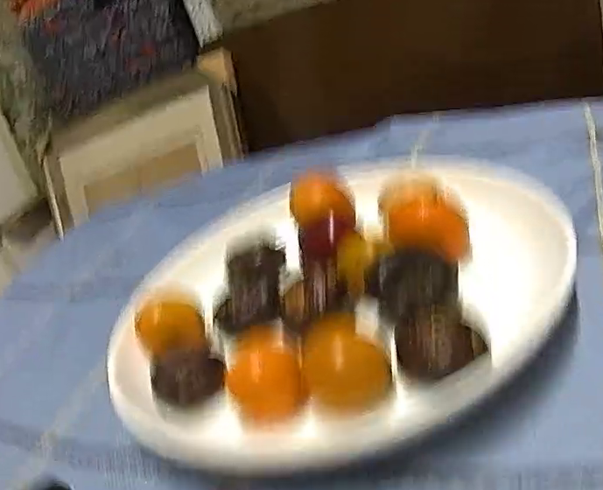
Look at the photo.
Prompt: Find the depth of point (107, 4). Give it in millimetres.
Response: approximately 1320 millimetres

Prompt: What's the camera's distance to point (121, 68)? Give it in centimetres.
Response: approximately 137.5 centimetres

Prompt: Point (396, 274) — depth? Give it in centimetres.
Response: approximately 25.0 centimetres

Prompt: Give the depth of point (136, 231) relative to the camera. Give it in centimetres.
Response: approximately 57.0 centimetres

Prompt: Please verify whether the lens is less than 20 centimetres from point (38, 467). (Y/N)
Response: N

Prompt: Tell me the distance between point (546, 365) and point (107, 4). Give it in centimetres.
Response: approximately 147.4 centimetres

